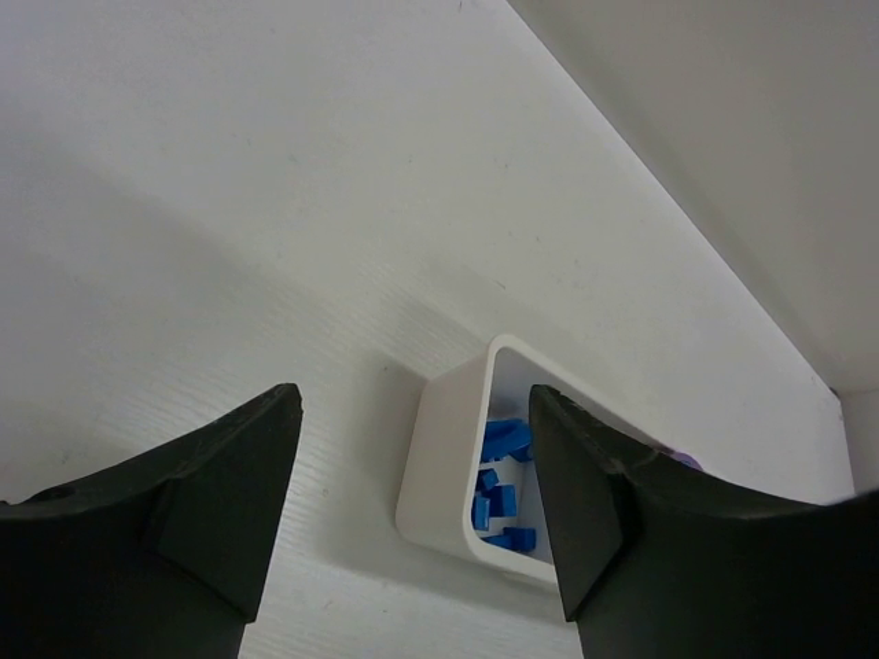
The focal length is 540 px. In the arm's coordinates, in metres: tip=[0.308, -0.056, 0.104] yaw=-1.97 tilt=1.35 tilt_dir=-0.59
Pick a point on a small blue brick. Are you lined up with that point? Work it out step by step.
Small blue brick: at (489, 474)
Spot straight below the gripper: (270, 451)
Offset right in the picture ≈ 0.111 m
Offset up in the picture ≈ -0.001 m
Picture right, in the arm's axes = (cos(yaw), sin(yaw)) = (cos(-1.97), sin(-1.97)) = (-0.389, -0.921)
Picture up, in the arm's axes = (-sin(yaw), cos(yaw)) = (0.921, -0.389)
Move = offset right · picture right + offset up · picture up = 0.111 · (-0.389, -0.921) + (-0.001) · (0.921, -0.389) = (-0.044, -0.102) m
New position = tip + move = (0.308, -0.056) + (-0.044, -0.102) = (0.264, -0.158) m
Length of the move = √((-0.044)² + (-0.102)²) = 0.111 m
Lined up (within 0.02 m)? 0.111 ≥ 0.02, so no
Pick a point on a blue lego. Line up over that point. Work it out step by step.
Blue lego: at (523, 536)
Spot straight below the gripper: (270, 451)
Offset right in the picture ≈ 0.133 m
Offset up in the picture ≈ -0.031 m
Picture right, in the arm's axes = (cos(yaw), sin(yaw)) = (cos(-1.97), sin(-1.97)) = (-0.389, -0.921)
Picture up, in the arm's axes = (-sin(yaw), cos(yaw)) = (0.921, -0.389)
Move = offset right · picture right + offset up · picture up = 0.133 · (-0.389, -0.921) + (-0.031) · (0.921, -0.389) = (-0.080, -0.110) m
New position = tip + move = (0.308, -0.056) + (-0.080, -0.110) = (0.228, -0.166) m
Length of the move = √((-0.080)² + (-0.110)²) = 0.136 m
Lined up before the move (within 0.02 m)? 0.136 ≥ 0.02, so no
